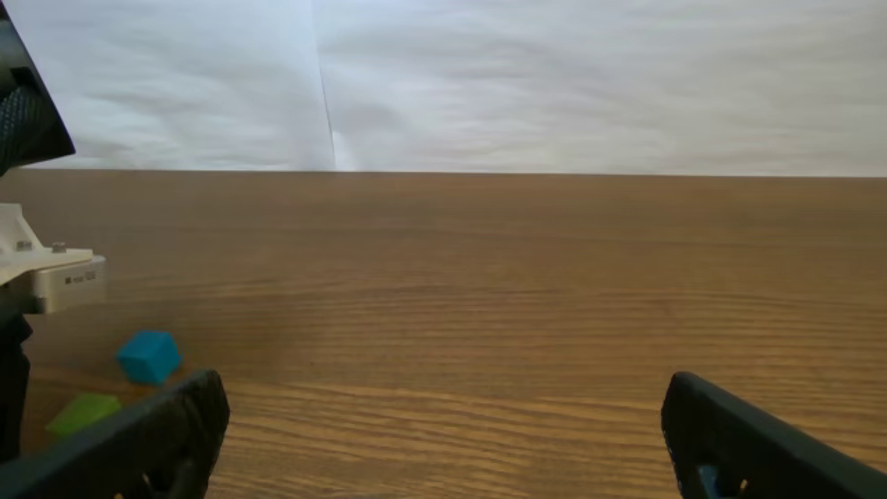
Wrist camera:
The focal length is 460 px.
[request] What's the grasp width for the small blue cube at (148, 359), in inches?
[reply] About 1.6 inches
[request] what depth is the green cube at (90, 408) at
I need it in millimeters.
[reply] About 278 millimeters
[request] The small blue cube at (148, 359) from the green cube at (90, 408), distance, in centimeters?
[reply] About 4.7 centimeters
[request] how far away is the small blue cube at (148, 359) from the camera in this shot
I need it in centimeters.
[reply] About 31.9 centimeters
